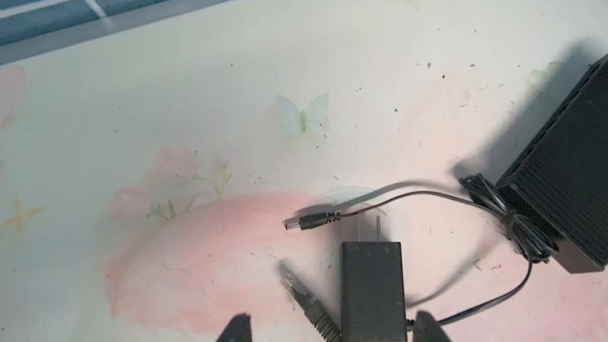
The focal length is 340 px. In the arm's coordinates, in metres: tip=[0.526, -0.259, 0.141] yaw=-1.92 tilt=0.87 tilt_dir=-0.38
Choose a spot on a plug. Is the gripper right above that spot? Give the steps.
Plug: pixel (299, 290)
Going straight down, the gripper lands at: (317, 306)
Error right in the picture ≈ -0.010 m
Error up in the picture ≈ 0.008 m
Picture right, in the arm's axes = (cos(yaw), sin(yaw)) = (cos(-1.92), sin(-1.92)) = (-0.342, -0.940)
Picture up, in the arm's axes = (-sin(yaw), cos(yaw)) = (0.940, -0.342)
Move = error right × picture right + error up × picture up = -0.010 × (-0.342, -0.940) + 0.008 × (0.940, -0.342) = (0.011, 0.007) m
New position = tip + move = (0.526, -0.259) + (0.011, 0.007) = (0.537, -0.252) m
Distance to move = √(0.011² + 0.007²) = 0.013 m
Lined up (within 0.02 m)? 0.013 < 0.02, so yes
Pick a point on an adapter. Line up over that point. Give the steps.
Adapter: pixel (373, 290)
Going straight down, the gripper lands at: (317, 306)
Error right in the picture ≈ 0.030 m
Error up in the picture ≈ 0.008 m
Picture right, in the arm's axes = (cos(yaw), sin(yaw)) = (cos(-1.92), sin(-1.92)) = (-0.342, -0.940)
Picture up, in the arm's axes = (-sin(yaw), cos(yaw)) = (0.940, -0.342)
Move = error right × picture right + error up × picture up = 0.030 × (-0.342, -0.940) + 0.008 × (0.940, -0.342) = (-0.003, -0.031) m
New position = tip + move = (0.526, -0.259) + (-0.003, -0.031) = (0.523, -0.290) m
Distance to move = √((-0.003)² + (-0.031)²) = 0.031 m
Lined up to begin with (within 0.02 m)? 0.031 ≥ 0.02, so no
